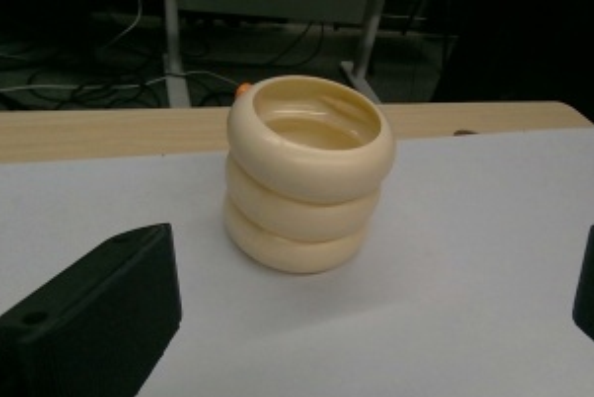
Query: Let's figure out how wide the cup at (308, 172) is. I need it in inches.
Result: 3.8
